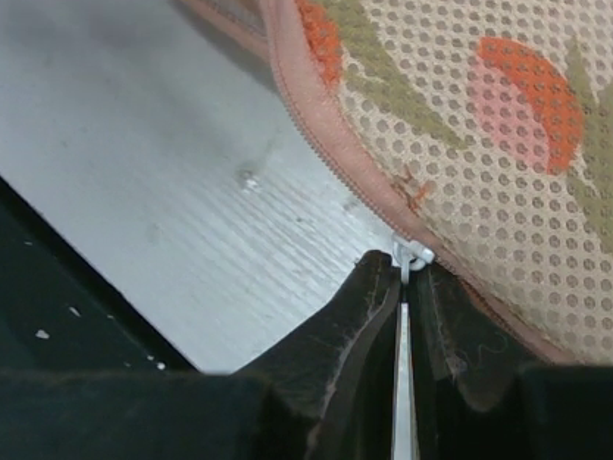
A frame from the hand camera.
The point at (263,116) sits 21 centimeters from the camera.
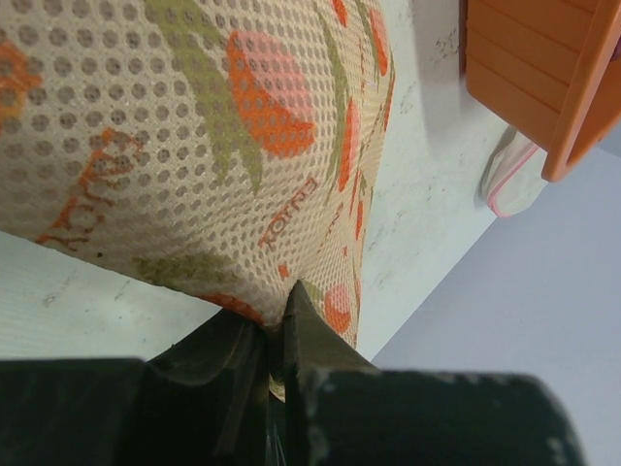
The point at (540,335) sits 72 centimeters from the camera.
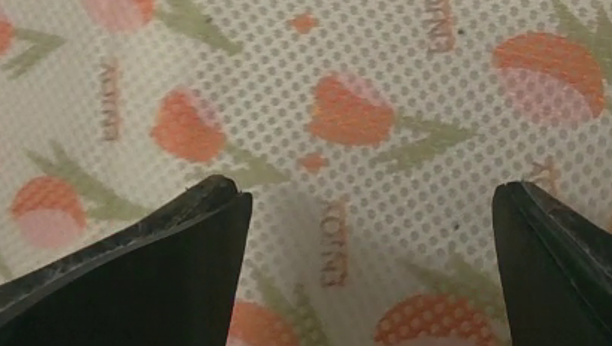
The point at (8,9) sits 20 centimeters from the camera.
